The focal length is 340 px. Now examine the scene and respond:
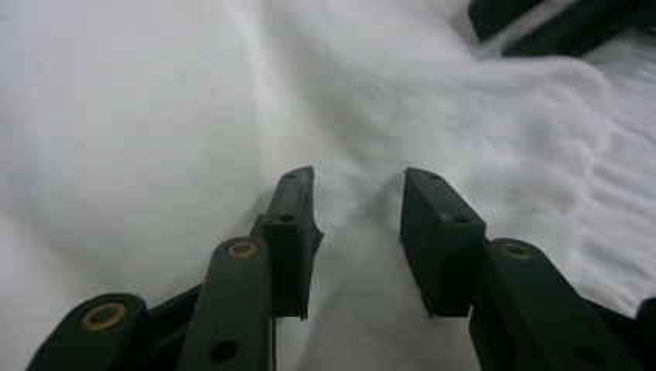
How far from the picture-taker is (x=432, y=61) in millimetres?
175

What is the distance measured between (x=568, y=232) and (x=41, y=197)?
0.652 feet

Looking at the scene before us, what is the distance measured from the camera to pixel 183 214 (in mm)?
131

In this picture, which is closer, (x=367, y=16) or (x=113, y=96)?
(x=113, y=96)

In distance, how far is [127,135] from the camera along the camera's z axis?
14.1cm

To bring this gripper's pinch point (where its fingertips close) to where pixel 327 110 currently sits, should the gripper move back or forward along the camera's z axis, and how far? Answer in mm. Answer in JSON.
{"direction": "forward", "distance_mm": 49}

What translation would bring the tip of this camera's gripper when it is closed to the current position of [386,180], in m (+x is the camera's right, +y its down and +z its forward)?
(0.014, -0.004, 0.026)

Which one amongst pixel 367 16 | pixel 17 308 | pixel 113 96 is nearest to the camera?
pixel 17 308

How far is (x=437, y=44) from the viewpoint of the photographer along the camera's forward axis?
0.602 ft

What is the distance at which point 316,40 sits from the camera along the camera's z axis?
172 millimetres

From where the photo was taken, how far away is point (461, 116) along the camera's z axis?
16.2cm

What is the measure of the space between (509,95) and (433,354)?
0.425ft

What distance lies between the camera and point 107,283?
11.0 centimetres

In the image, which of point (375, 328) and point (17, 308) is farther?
point (375, 328)

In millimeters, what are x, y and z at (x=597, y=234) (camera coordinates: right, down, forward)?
(105, 19, 130)

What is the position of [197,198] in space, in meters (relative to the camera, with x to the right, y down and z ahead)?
(-0.053, 0.005, 0.135)

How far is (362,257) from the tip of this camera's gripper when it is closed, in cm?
2.5

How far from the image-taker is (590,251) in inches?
4.91

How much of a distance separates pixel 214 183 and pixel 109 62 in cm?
8.0

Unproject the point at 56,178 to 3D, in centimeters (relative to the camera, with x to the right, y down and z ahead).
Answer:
(-10.5, -0.3, 12.9)

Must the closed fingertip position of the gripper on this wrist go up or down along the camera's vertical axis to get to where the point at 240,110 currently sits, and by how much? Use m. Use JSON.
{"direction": "up", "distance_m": 0.037}

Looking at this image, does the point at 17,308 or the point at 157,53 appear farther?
the point at 157,53

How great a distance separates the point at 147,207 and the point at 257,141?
0.052 meters

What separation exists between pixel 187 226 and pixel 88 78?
8.6 centimetres

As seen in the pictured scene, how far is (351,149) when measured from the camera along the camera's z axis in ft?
0.500

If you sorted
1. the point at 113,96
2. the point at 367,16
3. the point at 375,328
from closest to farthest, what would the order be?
the point at 375,328
the point at 113,96
the point at 367,16

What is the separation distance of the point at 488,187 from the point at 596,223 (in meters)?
0.043
